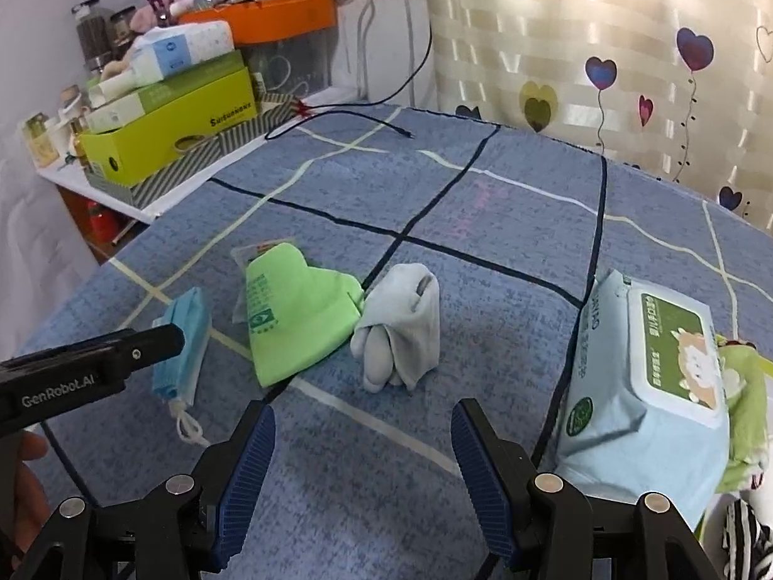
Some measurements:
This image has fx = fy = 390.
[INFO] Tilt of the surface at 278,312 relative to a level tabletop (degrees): 25
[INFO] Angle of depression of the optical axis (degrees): 46
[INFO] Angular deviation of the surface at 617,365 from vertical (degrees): 18
